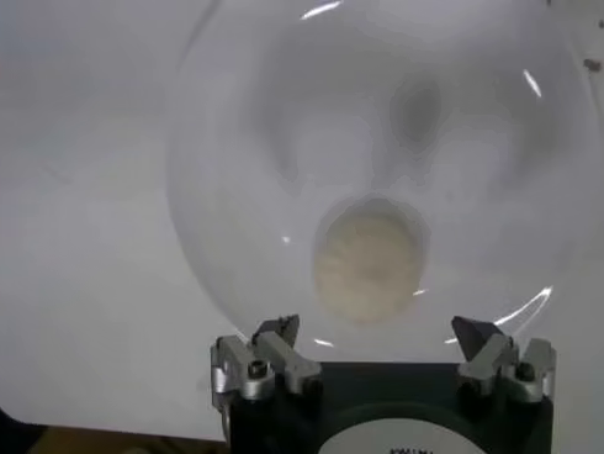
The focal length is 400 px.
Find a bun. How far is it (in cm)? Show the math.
Pixel: (367, 267)
Edge pixels: (367, 215), (367, 322)
Apparent size = 322 - 215 = 107 px
Physical size ≈ 8.6 cm
Depth = focal length × physical size / apparent size = 400 × 8.6 / 107 = 32.1 cm
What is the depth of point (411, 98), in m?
0.30
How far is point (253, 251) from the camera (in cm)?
31.5
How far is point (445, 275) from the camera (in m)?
0.33
